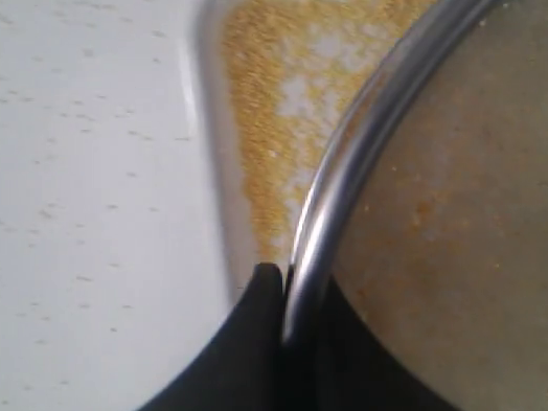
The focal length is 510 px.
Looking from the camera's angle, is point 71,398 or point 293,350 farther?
point 71,398

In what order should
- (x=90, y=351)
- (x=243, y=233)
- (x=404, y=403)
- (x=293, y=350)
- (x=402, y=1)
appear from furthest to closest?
(x=90, y=351), (x=243, y=233), (x=402, y=1), (x=293, y=350), (x=404, y=403)

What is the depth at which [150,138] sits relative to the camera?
20.5 centimetres

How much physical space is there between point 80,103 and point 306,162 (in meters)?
0.092

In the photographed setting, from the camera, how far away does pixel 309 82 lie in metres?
0.192

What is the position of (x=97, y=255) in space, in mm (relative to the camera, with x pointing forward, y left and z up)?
(217, 72, -20)

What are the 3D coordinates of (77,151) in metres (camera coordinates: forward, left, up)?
(0.207, 0.078, 0.022)

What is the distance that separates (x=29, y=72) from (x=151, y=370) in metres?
0.131

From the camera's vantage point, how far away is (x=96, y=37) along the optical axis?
7.76 inches

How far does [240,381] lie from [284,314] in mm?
23

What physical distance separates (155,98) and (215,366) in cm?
14.4

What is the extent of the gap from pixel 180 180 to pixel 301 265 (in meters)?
0.121

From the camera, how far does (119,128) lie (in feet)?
0.670

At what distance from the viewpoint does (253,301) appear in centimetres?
9.8

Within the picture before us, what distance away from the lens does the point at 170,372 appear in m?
0.226

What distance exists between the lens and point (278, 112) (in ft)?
0.641

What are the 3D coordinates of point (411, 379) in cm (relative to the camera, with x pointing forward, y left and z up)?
(7.5, -1.9, -2.4)

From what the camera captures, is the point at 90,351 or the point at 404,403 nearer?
the point at 404,403

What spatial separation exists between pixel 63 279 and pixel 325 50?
0.142m

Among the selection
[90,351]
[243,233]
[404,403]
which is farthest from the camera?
[90,351]

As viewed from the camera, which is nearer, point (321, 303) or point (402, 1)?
point (321, 303)

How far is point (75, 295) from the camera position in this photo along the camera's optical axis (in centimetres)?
22.1

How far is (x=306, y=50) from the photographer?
189 millimetres
